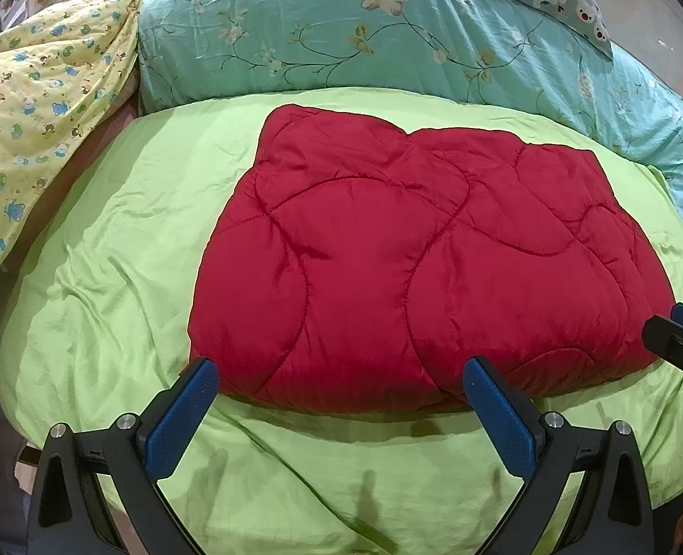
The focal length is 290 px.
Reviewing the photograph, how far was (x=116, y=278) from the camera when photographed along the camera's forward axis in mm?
277

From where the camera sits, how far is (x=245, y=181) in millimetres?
248

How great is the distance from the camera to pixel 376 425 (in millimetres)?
205

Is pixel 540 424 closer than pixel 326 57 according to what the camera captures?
Yes

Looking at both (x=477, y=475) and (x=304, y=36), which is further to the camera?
(x=304, y=36)

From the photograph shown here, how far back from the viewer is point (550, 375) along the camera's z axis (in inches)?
6.20

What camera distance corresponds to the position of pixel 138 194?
37.5 centimetres

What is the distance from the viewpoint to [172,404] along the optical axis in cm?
7.4

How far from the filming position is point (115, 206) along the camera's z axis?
0.361m

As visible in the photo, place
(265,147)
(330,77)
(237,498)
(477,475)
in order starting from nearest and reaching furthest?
1. (237,498)
2. (477,475)
3. (265,147)
4. (330,77)

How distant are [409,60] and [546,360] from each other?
1.890 ft

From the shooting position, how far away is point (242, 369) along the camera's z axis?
0.165 m

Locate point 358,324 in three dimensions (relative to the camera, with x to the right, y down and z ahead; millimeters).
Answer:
(10, 27, 165)

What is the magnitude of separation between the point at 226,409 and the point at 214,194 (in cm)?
28.7

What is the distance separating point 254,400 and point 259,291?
0.254ft

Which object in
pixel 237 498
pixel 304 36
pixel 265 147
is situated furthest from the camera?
pixel 304 36

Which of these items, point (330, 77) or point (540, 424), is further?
point (330, 77)

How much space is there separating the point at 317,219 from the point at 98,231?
38.0 cm

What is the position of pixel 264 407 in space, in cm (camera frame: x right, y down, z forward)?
(-5.9, 10.0, 20.3)

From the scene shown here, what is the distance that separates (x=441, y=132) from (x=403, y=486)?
35.2 centimetres

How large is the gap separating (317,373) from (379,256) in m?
0.082

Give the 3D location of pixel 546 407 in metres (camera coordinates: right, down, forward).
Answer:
(0.190, 0.121, 0.201)

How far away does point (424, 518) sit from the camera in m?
0.163
